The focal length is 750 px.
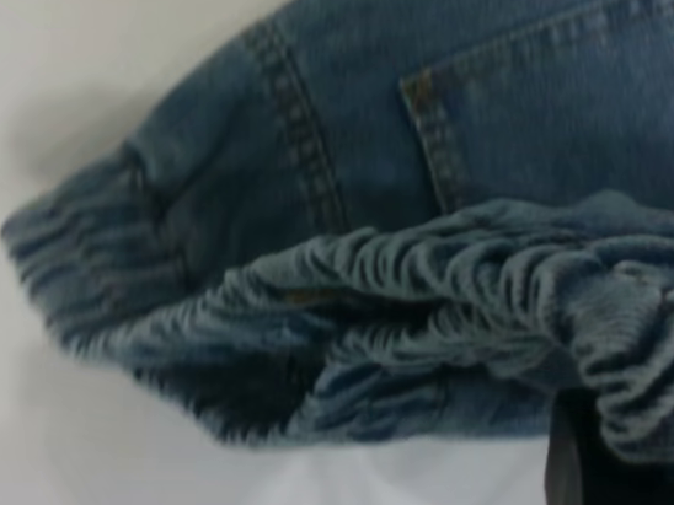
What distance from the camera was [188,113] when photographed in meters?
0.232

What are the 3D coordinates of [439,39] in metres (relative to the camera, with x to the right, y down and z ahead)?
(0.033, -0.068, 0.243)

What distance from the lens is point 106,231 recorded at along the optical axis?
0.716ft

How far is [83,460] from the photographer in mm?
250

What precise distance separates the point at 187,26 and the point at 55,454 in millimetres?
144

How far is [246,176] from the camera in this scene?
0.233 m

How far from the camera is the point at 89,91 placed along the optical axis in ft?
0.788

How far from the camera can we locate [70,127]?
0.239 m

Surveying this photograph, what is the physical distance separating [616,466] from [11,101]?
20.6 cm

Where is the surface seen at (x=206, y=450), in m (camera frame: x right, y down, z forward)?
(-0.045, 0.069, 0.261)

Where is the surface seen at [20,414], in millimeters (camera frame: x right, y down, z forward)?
(-100, 52, 243)

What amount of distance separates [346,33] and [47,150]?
99mm

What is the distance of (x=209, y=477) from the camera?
26.2 cm

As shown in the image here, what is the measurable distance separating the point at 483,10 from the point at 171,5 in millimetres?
100

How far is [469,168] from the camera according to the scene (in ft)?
0.786

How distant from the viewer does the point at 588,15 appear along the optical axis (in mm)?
248

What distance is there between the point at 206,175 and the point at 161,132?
0.018m
